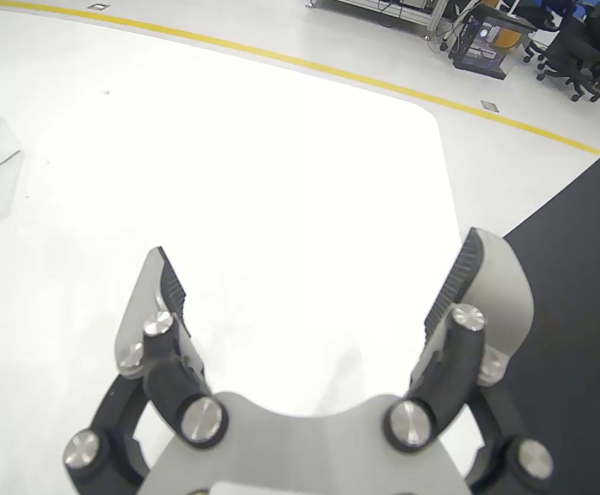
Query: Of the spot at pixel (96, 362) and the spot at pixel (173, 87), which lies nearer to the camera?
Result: the spot at pixel (96, 362)
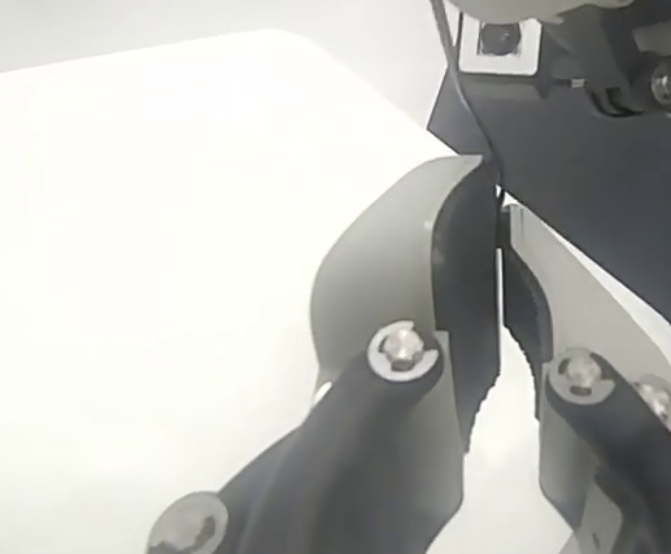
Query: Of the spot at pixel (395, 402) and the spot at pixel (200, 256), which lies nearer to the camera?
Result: the spot at pixel (395, 402)
